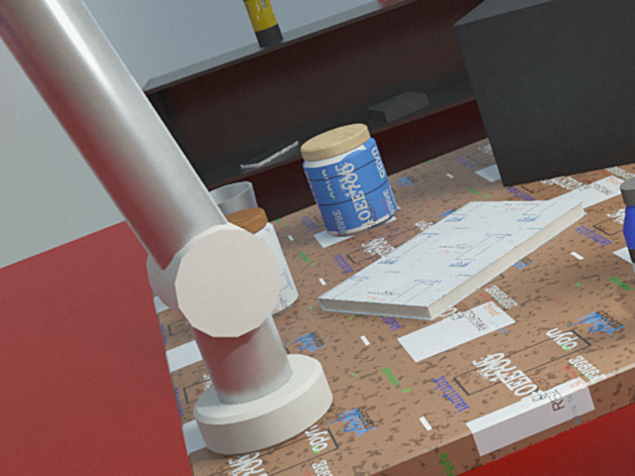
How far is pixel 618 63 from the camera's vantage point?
135.3 centimetres

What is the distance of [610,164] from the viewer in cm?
140.2

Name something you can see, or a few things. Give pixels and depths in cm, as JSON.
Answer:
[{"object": "book", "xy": [451, 259], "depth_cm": 125.3}]

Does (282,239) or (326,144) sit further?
(282,239)

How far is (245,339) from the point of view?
1019 mm

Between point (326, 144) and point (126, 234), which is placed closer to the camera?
point (326, 144)

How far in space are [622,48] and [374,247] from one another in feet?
1.102

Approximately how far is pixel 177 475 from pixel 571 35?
1856 mm

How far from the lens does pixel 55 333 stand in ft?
14.350

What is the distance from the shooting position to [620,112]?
54.08 inches

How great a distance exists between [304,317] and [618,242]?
31.3cm

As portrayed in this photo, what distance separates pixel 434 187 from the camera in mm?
1566

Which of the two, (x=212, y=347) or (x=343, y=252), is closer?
(x=212, y=347)

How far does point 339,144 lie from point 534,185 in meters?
0.220

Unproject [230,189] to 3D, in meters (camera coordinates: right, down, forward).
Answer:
(-0.097, -0.054, 1.454)

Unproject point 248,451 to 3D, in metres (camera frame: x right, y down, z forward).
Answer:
(-0.054, 0.168, 1.020)

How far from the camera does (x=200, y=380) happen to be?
3.997 ft

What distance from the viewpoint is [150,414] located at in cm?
337.5
